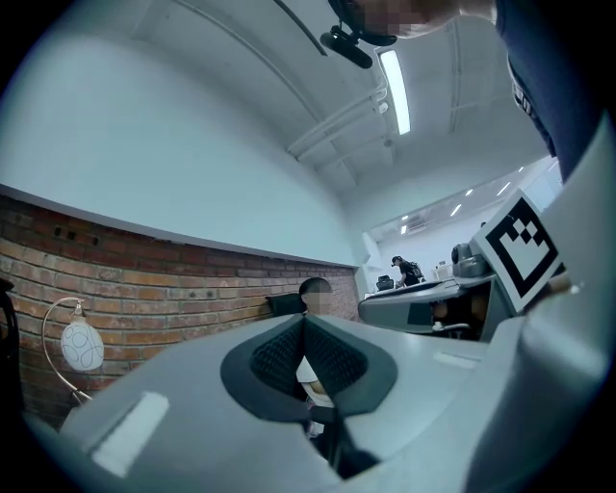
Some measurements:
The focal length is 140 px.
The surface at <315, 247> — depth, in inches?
55.0 in

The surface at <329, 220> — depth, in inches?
79.7 in

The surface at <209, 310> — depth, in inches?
23.0 in

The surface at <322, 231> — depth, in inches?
67.0 in

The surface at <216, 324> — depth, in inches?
22.9 in

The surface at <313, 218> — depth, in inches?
62.7 in

